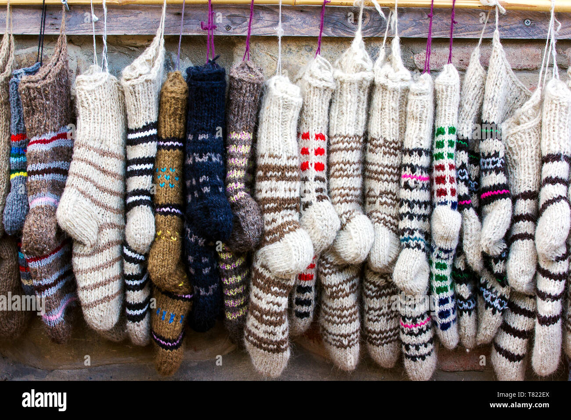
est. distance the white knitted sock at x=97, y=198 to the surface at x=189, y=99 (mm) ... 187
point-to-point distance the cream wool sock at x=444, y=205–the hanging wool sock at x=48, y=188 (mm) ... 554
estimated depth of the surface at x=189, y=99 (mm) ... 830
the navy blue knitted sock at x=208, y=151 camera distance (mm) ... 824
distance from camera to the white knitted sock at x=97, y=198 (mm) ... 828
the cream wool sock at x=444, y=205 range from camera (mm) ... 851
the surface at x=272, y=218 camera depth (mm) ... 844
